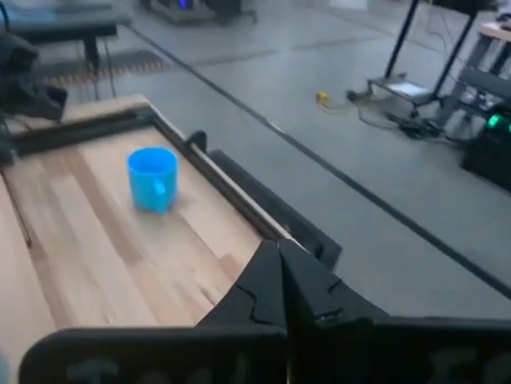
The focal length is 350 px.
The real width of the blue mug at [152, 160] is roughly 3.1 inches.
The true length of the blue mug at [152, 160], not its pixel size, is 4.5 inches.
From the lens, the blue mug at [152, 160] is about 24.5 inches away.
